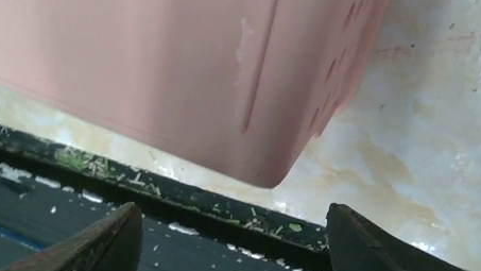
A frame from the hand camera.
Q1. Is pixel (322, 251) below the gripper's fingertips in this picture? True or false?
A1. true

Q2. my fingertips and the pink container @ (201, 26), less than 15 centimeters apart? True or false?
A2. true

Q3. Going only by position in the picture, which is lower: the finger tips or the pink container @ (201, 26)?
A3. the finger tips

